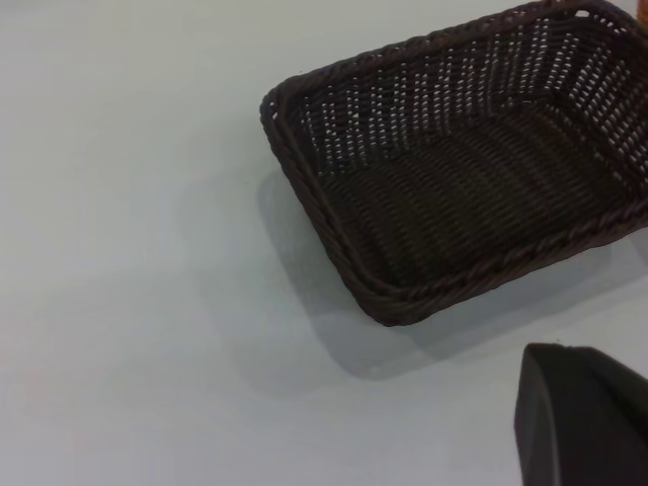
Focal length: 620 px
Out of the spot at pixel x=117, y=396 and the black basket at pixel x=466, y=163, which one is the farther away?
The black basket at pixel x=466, y=163 lies farther out.
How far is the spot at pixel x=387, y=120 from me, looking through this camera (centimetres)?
I'd estimate 50.9 cm.
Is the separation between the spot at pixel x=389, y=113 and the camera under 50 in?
Yes
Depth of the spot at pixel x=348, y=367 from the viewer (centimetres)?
44.9 cm or so.
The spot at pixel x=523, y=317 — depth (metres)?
It's 0.475 m away.
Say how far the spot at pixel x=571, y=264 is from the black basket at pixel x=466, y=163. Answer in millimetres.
It's about 119 mm.
